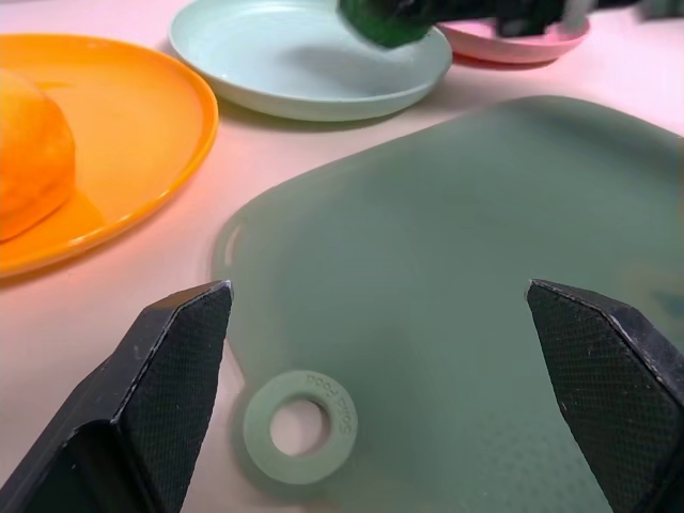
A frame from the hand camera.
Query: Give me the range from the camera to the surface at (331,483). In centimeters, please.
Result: Somewhere near 12 cm.
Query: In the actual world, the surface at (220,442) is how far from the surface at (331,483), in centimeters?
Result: 4 cm or so.
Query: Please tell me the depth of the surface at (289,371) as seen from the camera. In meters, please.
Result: About 0.15 m.
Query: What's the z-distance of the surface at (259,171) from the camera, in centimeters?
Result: It's 23 cm away.
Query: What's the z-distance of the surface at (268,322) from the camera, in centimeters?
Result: Estimated at 16 cm.
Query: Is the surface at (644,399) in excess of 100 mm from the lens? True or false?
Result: false
